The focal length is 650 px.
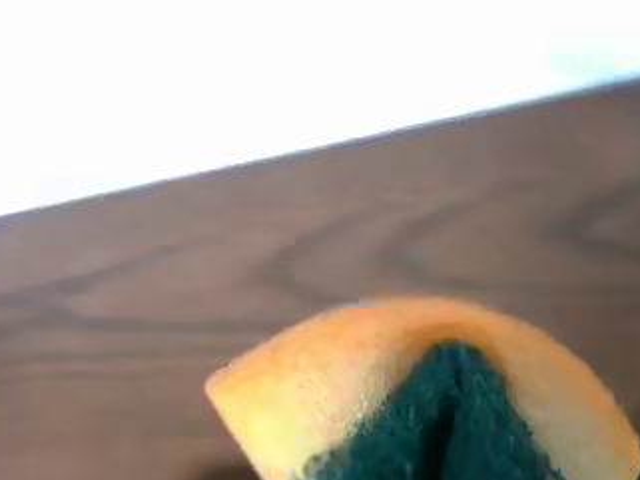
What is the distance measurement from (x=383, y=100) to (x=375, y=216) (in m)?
0.077

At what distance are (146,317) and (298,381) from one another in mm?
410

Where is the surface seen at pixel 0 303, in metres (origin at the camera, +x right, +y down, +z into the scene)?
(-0.245, 0.051, 0.548)

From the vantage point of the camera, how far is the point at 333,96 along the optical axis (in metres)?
0.439

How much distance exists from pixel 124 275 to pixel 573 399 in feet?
1.504

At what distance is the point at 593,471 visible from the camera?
0.248 feet

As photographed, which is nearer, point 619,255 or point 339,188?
point 619,255

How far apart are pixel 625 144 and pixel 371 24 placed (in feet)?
0.549

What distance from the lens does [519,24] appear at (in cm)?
37.0

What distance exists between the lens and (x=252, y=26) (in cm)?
39.6

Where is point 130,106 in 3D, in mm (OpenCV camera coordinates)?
(-124, -89, 468)

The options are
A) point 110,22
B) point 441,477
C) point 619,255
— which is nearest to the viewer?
point 441,477

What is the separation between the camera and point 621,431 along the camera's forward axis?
80 millimetres

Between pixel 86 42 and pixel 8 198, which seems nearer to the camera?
pixel 86 42

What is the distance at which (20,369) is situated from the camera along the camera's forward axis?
0.504 m

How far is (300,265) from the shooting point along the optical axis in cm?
43.7

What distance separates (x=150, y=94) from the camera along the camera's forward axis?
1.495 ft

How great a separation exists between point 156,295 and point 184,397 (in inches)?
3.34

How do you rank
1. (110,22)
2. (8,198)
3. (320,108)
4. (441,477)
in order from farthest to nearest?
1. (8,198)
2. (320,108)
3. (110,22)
4. (441,477)

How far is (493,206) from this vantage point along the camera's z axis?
395mm

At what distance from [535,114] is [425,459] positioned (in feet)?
1.245

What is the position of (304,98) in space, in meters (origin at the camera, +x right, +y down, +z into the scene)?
(-0.008, -0.093, 0.444)

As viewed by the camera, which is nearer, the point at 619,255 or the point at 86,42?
the point at 619,255
